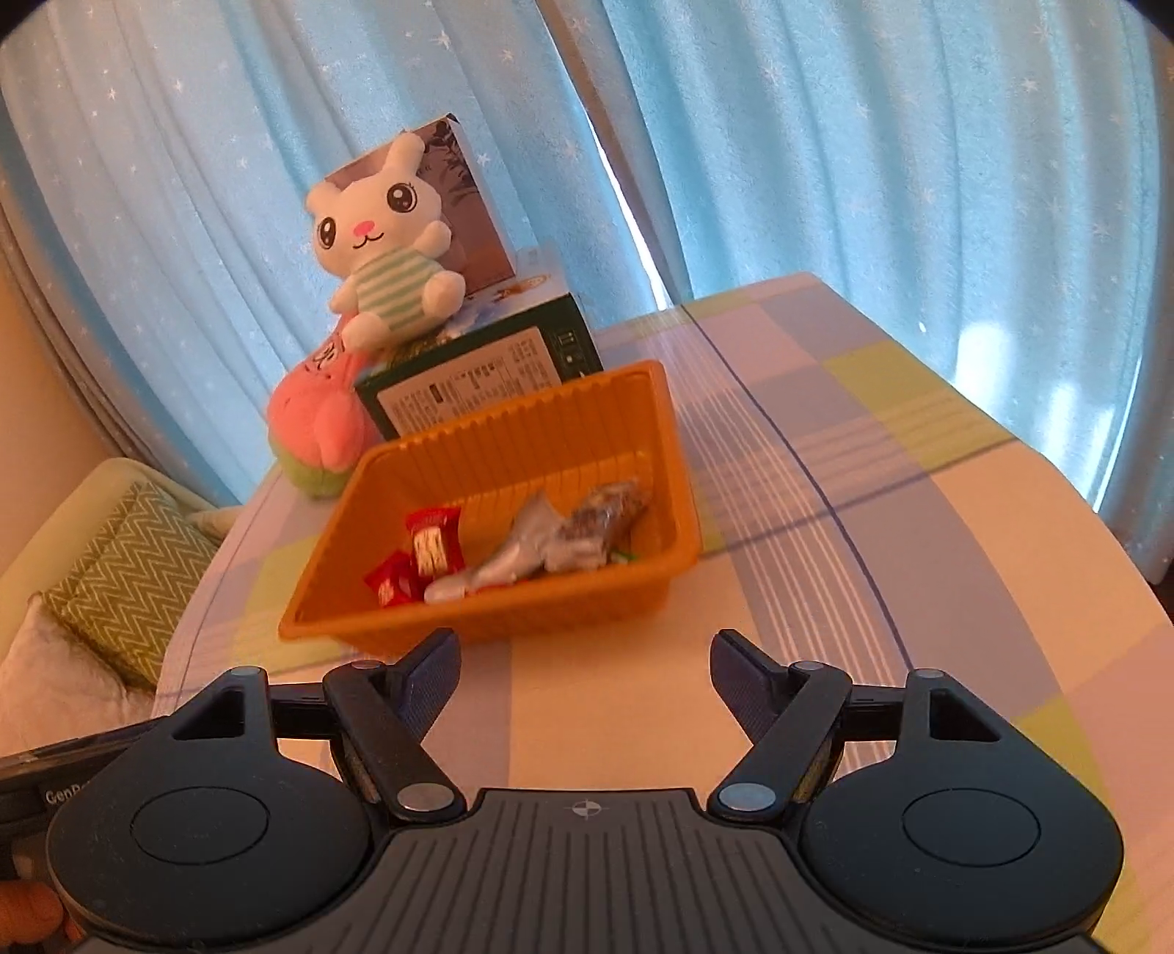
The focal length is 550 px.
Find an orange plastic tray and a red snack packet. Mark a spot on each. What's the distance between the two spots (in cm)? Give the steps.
Orange plastic tray: pixel (580, 435), depth ≈ 42.9 cm
Red snack packet: pixel (438, 555), depth ≈ 37.1 cm
Offset across the image ≈ 13.3 cm
Depth offset = 42.9 - 37.1 = 5.8 cm
Distance = √(offset across the image² + depth offset²) = √(13.3² + 5.8²) = 14.5 cm
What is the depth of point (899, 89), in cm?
41.5
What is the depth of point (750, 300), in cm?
58.0
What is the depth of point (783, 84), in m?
0.462
